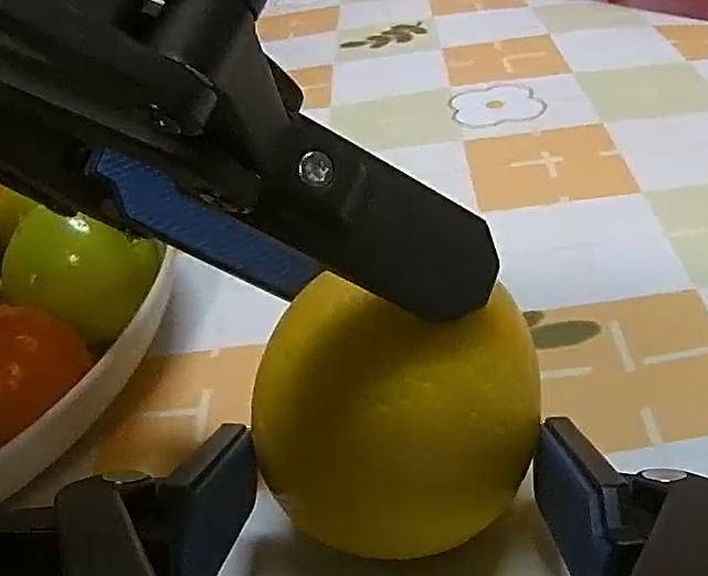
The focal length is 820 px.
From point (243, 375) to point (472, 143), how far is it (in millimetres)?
139

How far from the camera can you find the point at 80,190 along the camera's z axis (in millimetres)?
162

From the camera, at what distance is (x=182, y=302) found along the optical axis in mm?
260

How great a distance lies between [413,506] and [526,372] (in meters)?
0.03

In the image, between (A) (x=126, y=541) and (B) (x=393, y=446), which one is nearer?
(A) (x=126, y=541)

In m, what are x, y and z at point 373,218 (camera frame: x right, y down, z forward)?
(0.003, -0.010, 0.120)

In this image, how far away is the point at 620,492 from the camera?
10.0 cm

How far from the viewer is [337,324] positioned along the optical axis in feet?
0.42

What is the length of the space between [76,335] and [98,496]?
12.1 cm

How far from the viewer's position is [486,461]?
0.420 ft

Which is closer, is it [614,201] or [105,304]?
[105,304]

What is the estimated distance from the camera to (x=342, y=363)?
0.13 m

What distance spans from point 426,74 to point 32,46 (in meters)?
0.31

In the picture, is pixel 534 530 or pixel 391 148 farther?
pixel 391 148

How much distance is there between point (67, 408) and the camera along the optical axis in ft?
0.60

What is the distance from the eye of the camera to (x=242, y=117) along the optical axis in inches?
3.73

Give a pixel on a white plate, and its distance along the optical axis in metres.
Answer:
[81, 401], 0.189 metres

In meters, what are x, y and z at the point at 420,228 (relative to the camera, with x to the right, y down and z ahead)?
(0.010, -0.009, 0.124)
